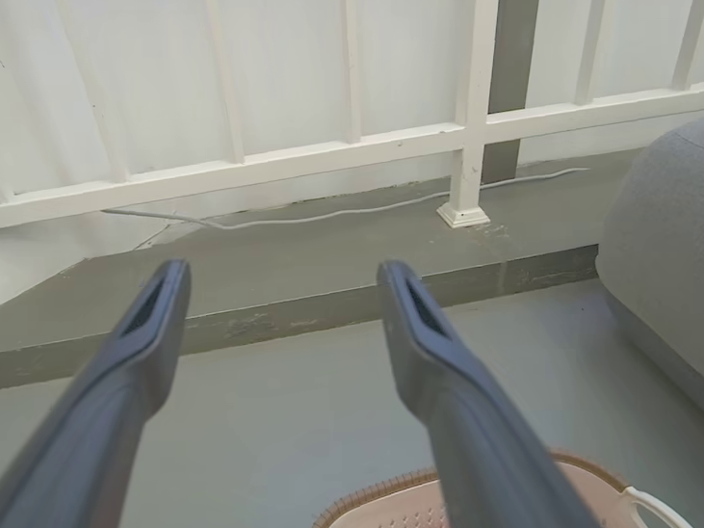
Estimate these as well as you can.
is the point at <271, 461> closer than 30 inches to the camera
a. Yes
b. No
a. Yes

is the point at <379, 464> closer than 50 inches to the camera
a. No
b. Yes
b. Yes

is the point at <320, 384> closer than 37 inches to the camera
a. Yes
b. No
a. Yes

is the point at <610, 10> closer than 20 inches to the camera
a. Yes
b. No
b. No

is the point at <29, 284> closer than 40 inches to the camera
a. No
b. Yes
b. Yes

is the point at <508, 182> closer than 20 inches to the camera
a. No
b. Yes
a. No

